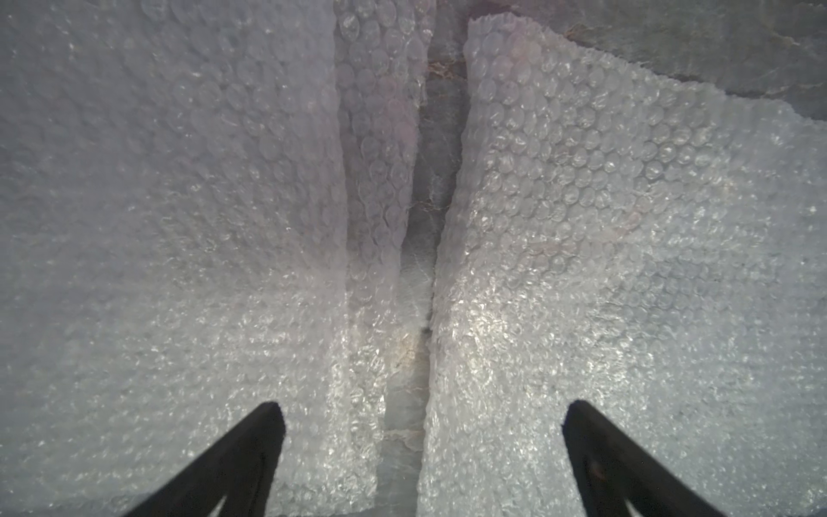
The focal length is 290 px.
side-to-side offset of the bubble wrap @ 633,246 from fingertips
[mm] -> 134 to the right
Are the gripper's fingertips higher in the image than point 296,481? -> yes
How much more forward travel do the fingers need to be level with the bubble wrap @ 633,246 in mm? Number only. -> 100
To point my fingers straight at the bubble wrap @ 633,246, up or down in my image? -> up
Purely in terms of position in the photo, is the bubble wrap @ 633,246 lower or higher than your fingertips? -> higher
